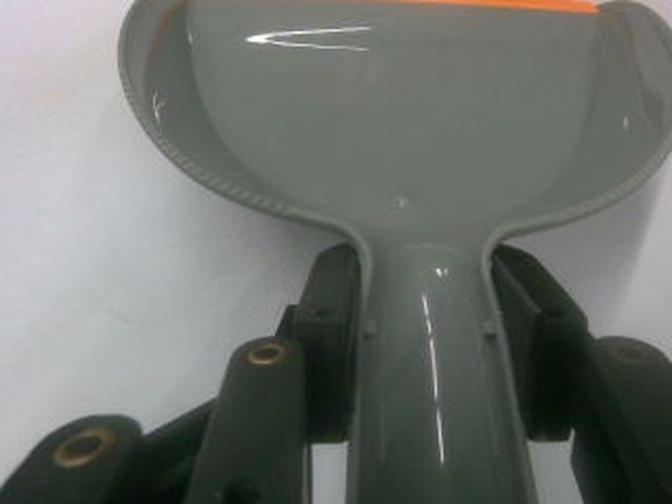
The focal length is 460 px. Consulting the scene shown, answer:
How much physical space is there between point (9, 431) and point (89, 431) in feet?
0.382

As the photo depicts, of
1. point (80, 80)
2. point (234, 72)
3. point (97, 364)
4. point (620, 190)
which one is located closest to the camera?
point (620, 190)

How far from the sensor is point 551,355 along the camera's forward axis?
72 mm

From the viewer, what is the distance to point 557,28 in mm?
185

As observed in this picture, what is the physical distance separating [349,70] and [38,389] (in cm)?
15.7

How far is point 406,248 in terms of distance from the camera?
110 mm

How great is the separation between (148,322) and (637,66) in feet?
0.671

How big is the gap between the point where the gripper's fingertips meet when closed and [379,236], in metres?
0.019

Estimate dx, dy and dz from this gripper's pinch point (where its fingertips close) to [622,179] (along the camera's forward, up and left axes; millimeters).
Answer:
(12, 28, -62)

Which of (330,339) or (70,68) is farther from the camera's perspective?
(70,68)

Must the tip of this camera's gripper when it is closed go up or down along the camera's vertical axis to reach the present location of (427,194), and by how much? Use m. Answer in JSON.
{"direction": "up", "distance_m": 0.027}

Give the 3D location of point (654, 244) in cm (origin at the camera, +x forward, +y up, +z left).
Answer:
(15.4, 0.3, -11.5)

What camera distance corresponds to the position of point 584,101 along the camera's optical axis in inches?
6.61

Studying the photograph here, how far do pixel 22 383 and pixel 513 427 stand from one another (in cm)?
15.6

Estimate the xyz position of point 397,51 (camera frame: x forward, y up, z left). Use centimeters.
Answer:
(18.5, 8.2, -2.6)

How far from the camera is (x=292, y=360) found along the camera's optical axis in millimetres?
71

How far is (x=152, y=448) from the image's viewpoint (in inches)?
2.60

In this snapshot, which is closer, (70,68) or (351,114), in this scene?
(351,114)

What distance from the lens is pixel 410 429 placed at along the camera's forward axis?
80mm

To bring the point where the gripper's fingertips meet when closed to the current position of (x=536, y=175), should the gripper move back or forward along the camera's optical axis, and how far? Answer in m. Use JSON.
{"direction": "forward", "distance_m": 0.043}

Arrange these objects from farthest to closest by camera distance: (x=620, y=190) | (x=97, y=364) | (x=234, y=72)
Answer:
(x=234, y=72) > (x=97, y=364) > (x=620, y=190)

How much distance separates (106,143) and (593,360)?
200 millimetres

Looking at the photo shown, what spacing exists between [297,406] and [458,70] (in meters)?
0.161

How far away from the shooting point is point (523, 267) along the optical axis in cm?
9.0

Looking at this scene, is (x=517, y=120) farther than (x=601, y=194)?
Yes

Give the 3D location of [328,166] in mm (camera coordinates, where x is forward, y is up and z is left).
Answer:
(161, 30, 2)

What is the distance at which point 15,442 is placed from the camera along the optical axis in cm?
15.0
